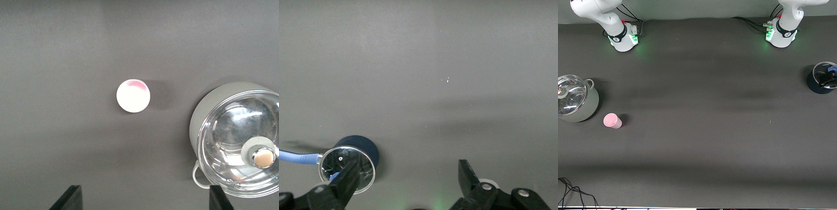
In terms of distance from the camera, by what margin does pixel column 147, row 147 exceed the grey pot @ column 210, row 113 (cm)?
around 16.7 cm
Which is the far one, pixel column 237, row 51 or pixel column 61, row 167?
pixel column 61, row 167
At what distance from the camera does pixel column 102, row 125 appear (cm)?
around 61.3 cm
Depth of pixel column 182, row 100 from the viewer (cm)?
around 57.8 cm
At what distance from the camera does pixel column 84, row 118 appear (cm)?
around 61.3 cm
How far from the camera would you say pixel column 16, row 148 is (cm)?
around 65.1 cm
